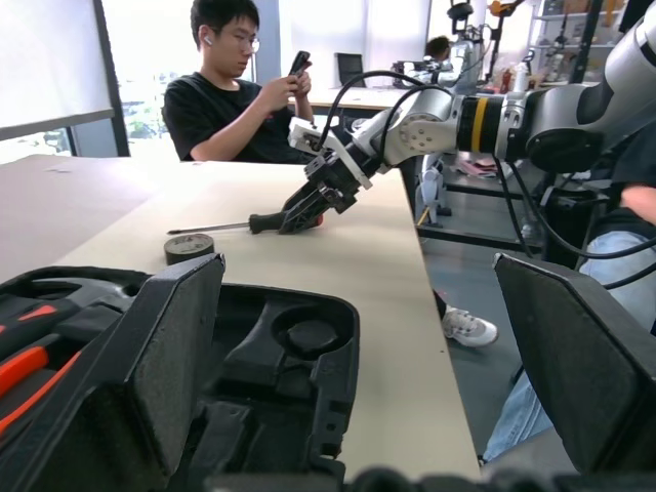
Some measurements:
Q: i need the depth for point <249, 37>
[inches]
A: Roughly 43.2 in.
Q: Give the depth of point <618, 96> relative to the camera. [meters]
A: Roughly 0.315 m from the viewpoint.
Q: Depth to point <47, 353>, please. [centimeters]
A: Point <47, 353> sits about 24.9 cm away.
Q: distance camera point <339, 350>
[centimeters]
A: Around 26.1 cm.
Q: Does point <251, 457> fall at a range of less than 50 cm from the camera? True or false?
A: True.
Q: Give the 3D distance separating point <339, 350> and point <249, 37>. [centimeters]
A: Just about 107.6 cm.
